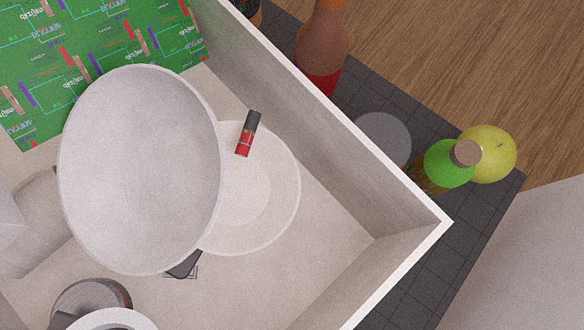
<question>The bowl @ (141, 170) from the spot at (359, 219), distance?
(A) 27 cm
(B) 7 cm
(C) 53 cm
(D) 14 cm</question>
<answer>(A)</answer>
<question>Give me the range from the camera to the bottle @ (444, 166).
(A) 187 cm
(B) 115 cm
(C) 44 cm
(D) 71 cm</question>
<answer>(C)</answer>
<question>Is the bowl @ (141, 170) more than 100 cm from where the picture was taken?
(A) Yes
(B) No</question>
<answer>(B)</answer>
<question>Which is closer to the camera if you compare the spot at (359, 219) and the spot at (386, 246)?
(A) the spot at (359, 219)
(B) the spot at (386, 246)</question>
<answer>(B)</answer>
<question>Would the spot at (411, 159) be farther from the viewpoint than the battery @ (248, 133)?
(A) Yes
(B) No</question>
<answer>(A)</answer>
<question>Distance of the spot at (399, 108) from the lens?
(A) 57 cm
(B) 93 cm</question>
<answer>(A)</answer>
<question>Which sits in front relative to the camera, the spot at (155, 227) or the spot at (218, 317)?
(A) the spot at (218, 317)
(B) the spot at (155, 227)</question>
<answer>(B)</answer>
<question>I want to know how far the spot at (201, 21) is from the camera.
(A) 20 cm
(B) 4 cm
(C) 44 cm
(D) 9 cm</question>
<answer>(C)</answer>
